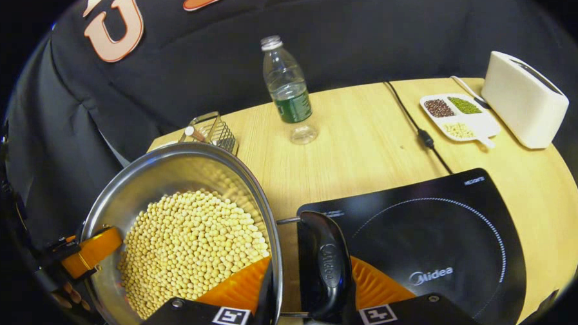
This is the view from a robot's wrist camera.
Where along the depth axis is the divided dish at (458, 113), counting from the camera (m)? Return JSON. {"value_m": 0.277}
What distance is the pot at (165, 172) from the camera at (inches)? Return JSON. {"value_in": 8.3}
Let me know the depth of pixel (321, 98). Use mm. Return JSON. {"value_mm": 448}
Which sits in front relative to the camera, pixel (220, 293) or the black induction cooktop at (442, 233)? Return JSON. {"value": "pixel (220, 293)"}
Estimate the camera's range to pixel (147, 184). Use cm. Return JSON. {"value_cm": 21.5}
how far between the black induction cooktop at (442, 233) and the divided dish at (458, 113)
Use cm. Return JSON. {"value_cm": 29.0}
